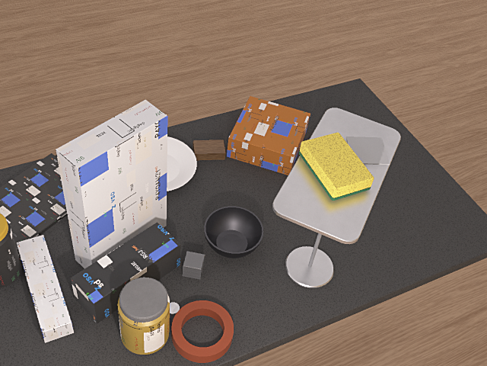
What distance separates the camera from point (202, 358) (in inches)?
40.82

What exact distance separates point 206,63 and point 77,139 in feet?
7.00

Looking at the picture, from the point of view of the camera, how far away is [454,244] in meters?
1.28

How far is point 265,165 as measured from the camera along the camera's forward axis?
1372 millimetres

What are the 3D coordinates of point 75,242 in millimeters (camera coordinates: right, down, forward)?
(-307, 108, 1106)

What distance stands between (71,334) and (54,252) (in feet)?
0.59

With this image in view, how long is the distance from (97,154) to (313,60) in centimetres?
234.6

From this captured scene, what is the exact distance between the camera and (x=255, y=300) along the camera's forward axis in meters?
1.14

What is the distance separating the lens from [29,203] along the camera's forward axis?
1.23 metres

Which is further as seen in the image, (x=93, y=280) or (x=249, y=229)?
(x=249, y=229)

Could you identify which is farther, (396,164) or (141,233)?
(396,164)

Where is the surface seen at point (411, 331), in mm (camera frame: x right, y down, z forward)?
(588, 519, 2120)

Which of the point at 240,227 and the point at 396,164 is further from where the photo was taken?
the point at 396,164

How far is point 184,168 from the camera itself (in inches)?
52.78

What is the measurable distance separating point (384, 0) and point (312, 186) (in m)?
2.97

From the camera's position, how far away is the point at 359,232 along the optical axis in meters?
0.90

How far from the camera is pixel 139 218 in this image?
3.745 ft
